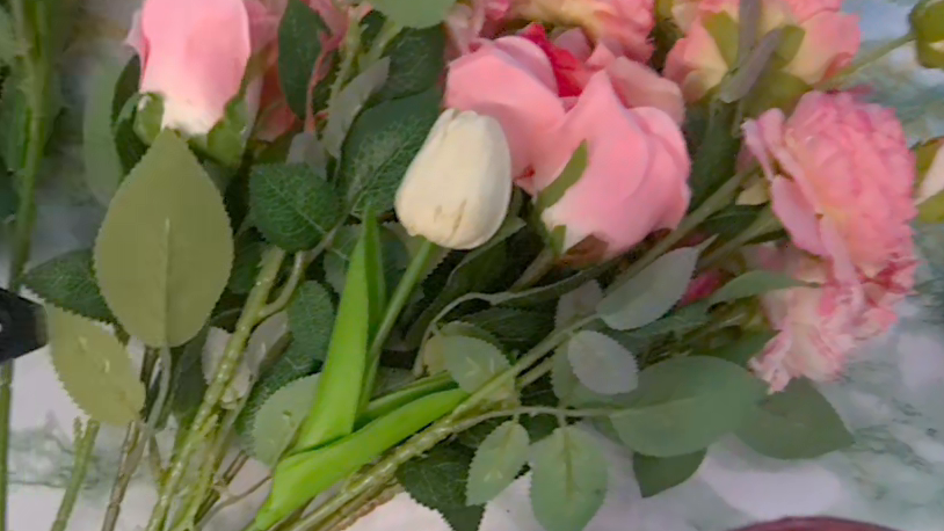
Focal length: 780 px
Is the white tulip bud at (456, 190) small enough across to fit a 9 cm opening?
yes
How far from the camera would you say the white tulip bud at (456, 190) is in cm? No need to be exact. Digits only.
26
